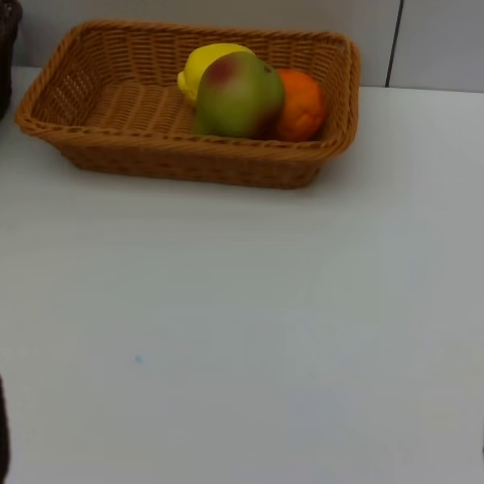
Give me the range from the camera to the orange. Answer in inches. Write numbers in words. Twenty-two inches.
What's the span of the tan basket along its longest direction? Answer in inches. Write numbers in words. Twelve inches.
